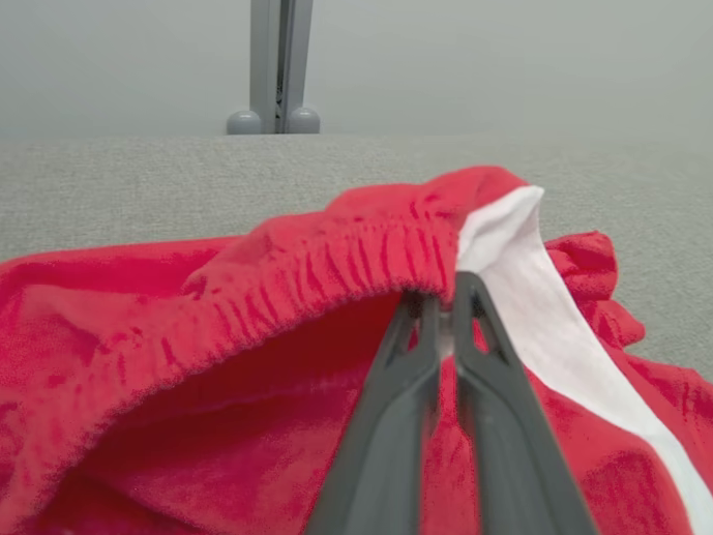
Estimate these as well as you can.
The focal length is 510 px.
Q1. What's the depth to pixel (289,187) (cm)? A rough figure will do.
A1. 29cm

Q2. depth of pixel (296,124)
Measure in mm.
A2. 636mm

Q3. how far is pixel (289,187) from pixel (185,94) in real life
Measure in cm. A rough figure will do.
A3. 34cm

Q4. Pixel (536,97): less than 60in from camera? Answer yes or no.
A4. Yes

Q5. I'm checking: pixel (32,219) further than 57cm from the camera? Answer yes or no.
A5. No

